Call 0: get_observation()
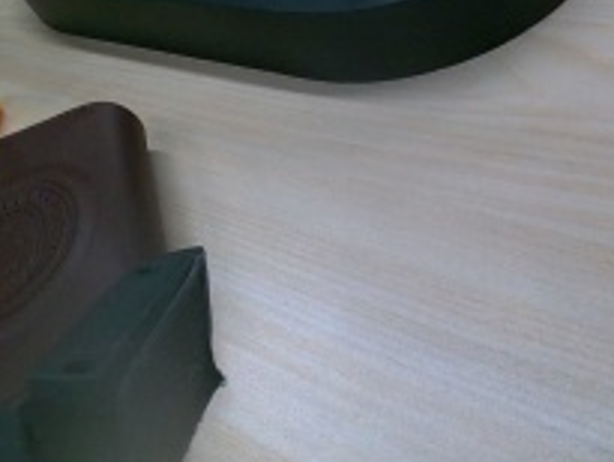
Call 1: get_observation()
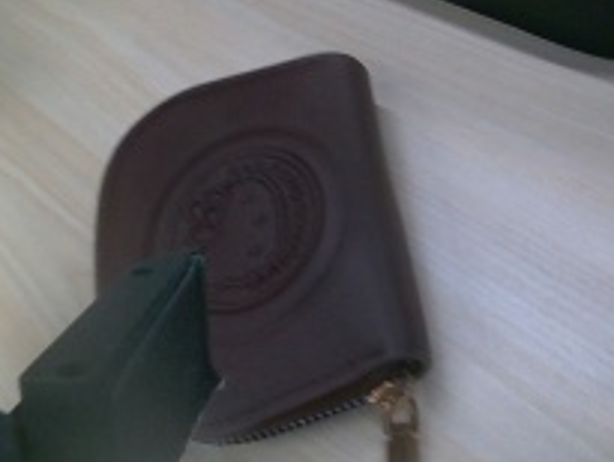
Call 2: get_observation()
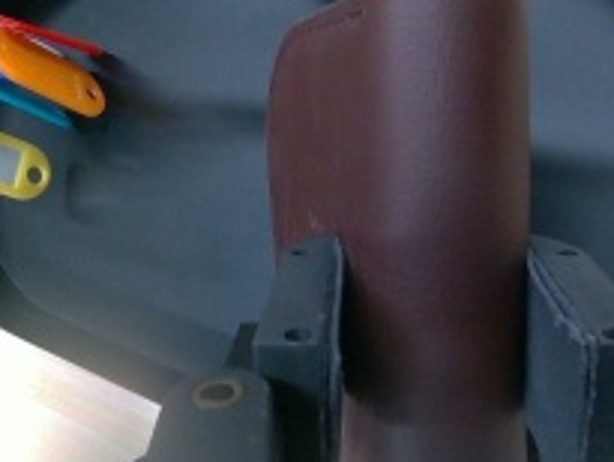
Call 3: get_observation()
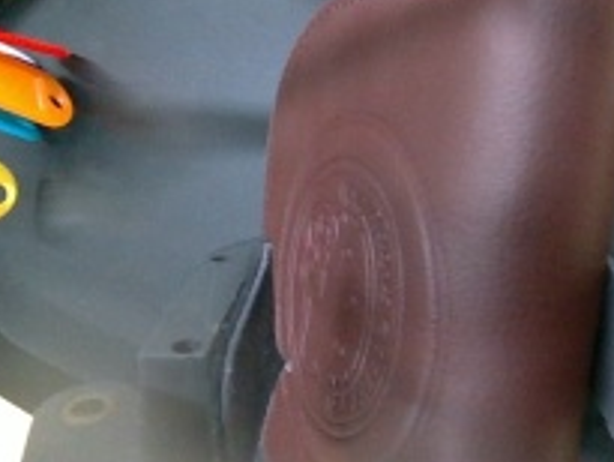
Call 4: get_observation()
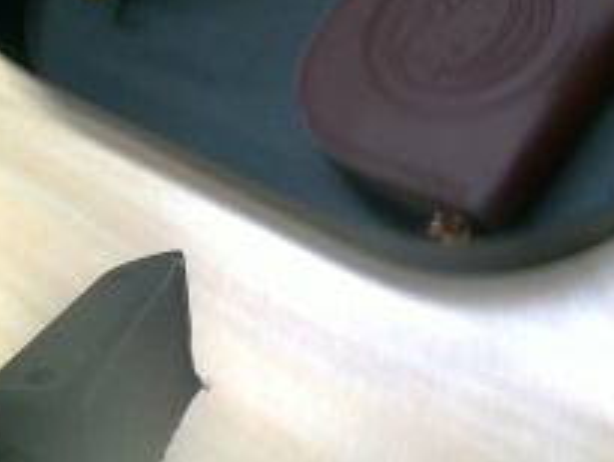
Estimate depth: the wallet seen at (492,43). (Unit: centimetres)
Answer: 17.6 cm
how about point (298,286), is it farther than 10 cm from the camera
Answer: yes
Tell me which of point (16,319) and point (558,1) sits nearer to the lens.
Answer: point (558,1)
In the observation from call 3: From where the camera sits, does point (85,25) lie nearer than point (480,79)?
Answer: no
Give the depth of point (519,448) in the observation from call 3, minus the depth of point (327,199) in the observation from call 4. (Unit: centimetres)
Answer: -13.4 cm
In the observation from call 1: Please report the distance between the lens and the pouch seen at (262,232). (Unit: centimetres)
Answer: 17.2 cm
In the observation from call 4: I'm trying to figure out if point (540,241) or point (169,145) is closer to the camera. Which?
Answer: point (540,241)
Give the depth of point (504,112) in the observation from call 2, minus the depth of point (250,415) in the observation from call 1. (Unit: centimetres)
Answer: -6.4 cm
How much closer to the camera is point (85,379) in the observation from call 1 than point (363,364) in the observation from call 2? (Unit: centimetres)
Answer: 2.7 cm
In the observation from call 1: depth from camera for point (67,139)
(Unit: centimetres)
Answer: 26.4 cm
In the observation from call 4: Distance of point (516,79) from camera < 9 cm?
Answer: no
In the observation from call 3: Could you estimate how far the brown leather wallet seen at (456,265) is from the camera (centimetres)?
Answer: 7.7 cm
